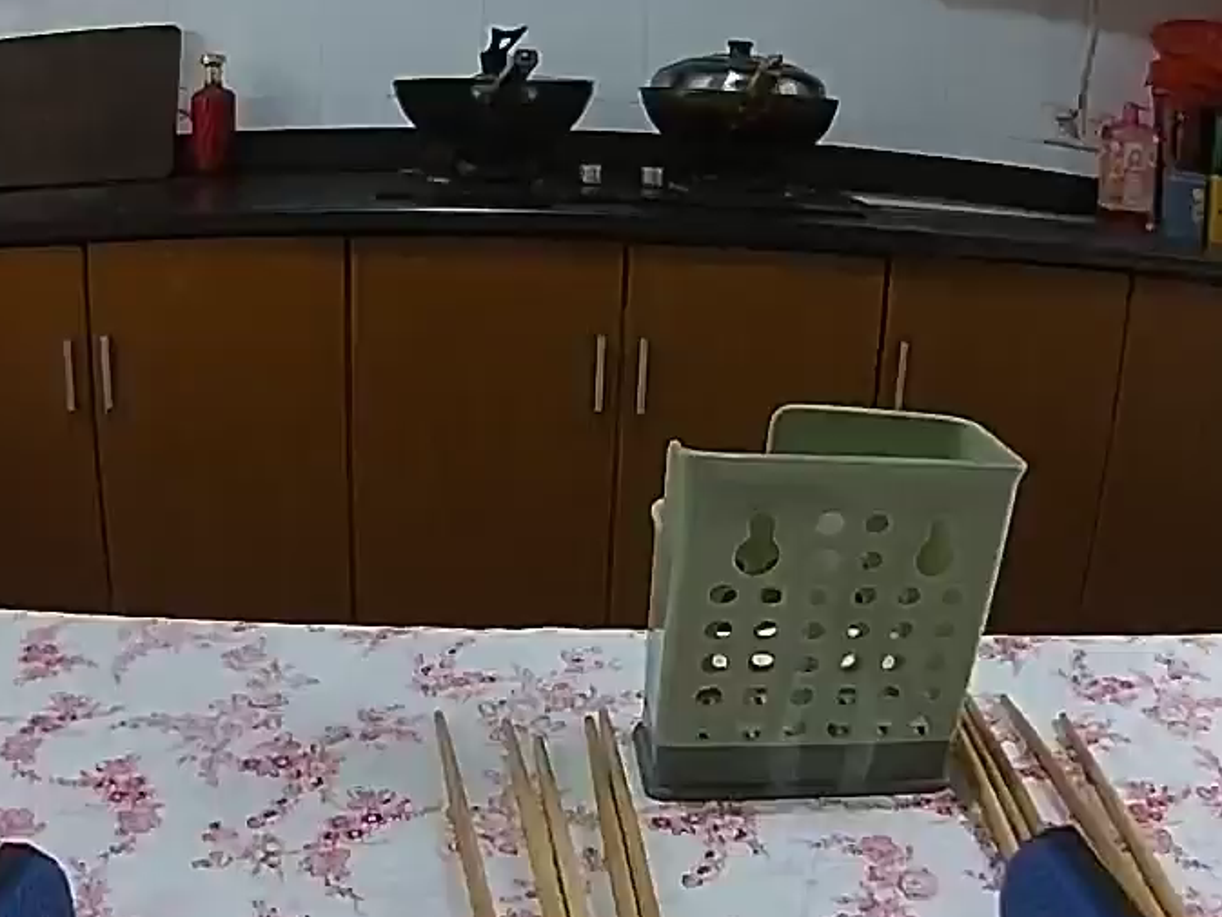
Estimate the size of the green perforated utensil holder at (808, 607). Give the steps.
Real size: about 15.6 cm
Opposite edges: (811, 797), (846, 408)
Size in pixels = sqrt((846 - 811)^2 + (797 - 408)^2) = 391 px
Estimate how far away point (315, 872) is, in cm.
37.6
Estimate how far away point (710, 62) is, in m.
1.645
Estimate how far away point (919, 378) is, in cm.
156.6
